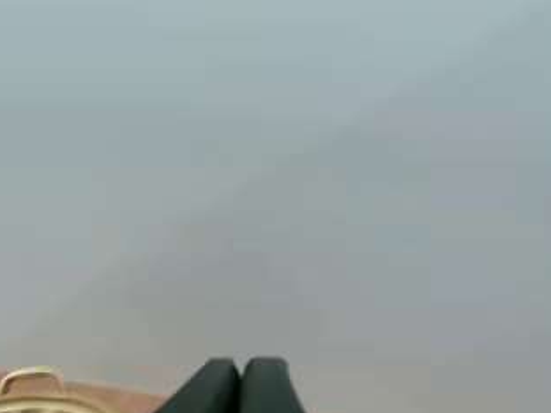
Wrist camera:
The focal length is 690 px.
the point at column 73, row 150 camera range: 0.582 meters
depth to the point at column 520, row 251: 0.530 meters
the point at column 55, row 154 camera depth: 0.587 meters
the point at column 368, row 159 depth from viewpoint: 0.529 meters
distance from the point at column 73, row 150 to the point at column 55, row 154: 0.017 meters
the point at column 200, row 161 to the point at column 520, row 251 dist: 0.266 meters
